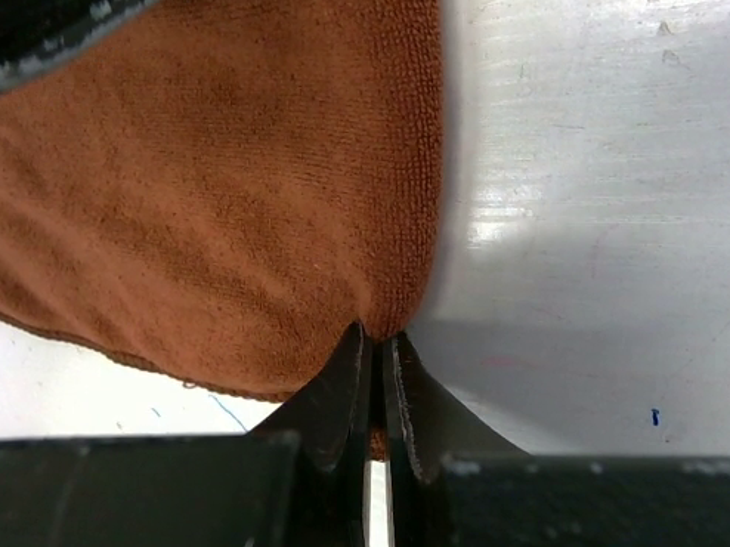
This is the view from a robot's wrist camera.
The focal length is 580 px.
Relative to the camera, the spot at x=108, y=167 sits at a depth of 6.8 inches.
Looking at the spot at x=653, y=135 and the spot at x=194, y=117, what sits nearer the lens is the spot at x=653, y=135.
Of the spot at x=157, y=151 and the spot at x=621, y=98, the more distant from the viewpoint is the spot at x=157, y=151.
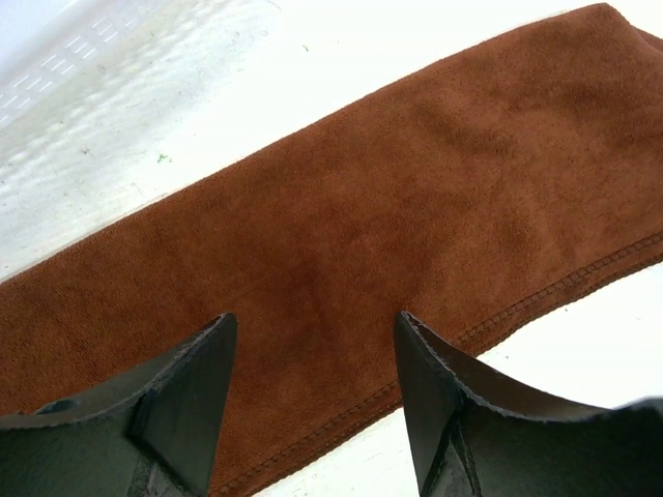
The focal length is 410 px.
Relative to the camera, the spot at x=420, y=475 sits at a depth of 4.3 inches.
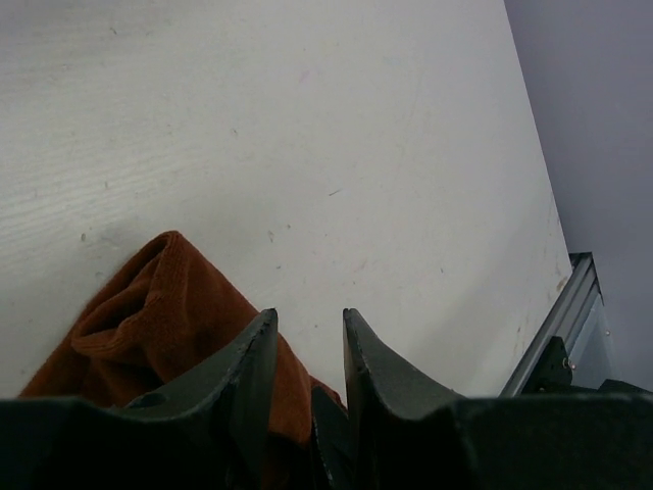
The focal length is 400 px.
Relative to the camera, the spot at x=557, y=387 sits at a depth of 18.2 inches.
